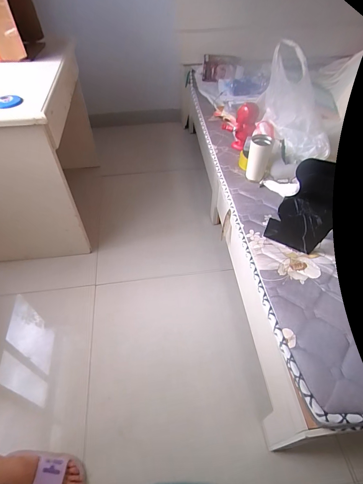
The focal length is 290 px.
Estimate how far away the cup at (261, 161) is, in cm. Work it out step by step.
Endpoints: (263, 134), (255, 182)
Physical size ≈ 19.2 cm
Size in the image = √((263 − 255)² + (182 − 134)²) = 49 px
Depth = focal length × physical size / size in the image = 290 × 19.2 / 49 = 113.6 cm
